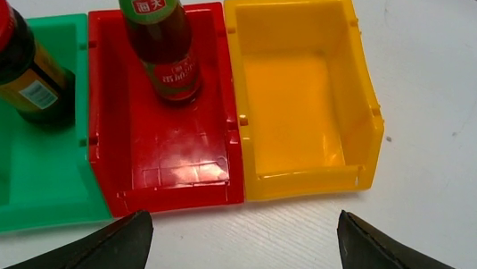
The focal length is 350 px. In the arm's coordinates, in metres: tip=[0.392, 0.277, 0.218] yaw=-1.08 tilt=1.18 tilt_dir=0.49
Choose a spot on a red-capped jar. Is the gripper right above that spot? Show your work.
Red-capped jar: at (13, 66)
Where the gripper would land: (247, 257)
Offset right in the image ≈ -0.179 m
Offset up in the image ≈ 0.128 m
Image right, in the arm's axes = (cos(yaw), sin(yaw)) = (cos(-1.08), sin(-1.08)) = (0.471, -0.882)
Image up, in the arm's axes = (-sin(yaw), cos(yaw)) = (0.882, 0.471)
Move = offset right × image right + offset up × image up = -0.179 × (0.471, -0.882) + 0.128 × (0.882, 0.471) = (0.029, 0.218) m
Target = tip + move = (0.392, 0.277) + (0.029, 0.218) = (0.421, 0.495) m
Length of the move = √(0.029² + 0.218²) = 0.220 m
Lined up (within 0.02 m)? 0.220 ≥ 0.02, so no
